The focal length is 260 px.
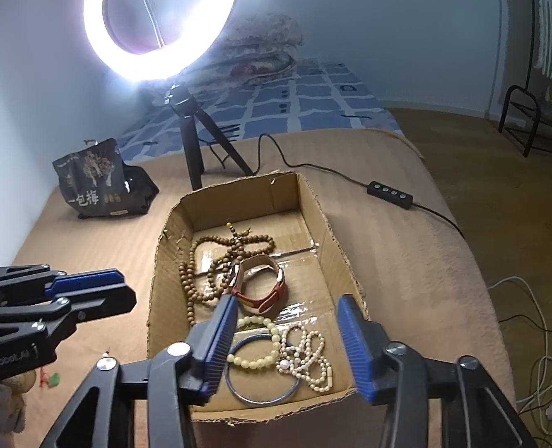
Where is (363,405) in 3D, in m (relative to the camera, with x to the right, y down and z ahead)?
(0.073, 0.154, 0.167)

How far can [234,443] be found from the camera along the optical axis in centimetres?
15.7

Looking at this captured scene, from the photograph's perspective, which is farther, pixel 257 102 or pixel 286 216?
pixel 257 102

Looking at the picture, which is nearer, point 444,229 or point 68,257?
point 444,229

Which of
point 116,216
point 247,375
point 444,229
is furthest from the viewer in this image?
point 116,216

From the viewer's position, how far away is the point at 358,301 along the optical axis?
0.181m

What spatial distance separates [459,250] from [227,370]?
0.301 meters

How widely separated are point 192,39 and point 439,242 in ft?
1.294

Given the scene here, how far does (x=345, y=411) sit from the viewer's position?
16.6 cm

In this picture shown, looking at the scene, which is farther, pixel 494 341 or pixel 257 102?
pixel 257 102

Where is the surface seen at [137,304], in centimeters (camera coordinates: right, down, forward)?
(-17.5, 9.9, 27.5)

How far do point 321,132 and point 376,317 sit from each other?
0.411 metres

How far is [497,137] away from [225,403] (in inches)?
71.97

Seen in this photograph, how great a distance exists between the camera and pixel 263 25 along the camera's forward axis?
2.528 feet

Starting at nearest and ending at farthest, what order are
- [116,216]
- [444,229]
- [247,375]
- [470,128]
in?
[247,375] < [444,229] < [116,216] < [470,128]

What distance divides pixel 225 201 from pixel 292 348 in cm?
20.0

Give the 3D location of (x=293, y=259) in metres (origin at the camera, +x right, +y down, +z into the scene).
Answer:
(0.020, 0.040, 0.285)

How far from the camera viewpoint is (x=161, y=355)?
0.226 feet

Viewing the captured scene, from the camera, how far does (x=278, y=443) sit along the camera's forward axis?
0.505 feet

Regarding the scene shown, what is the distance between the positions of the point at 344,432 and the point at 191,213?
0.304 m

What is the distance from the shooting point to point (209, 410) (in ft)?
0.580

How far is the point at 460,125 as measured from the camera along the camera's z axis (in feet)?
3.972

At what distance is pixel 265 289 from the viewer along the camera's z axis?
265mm
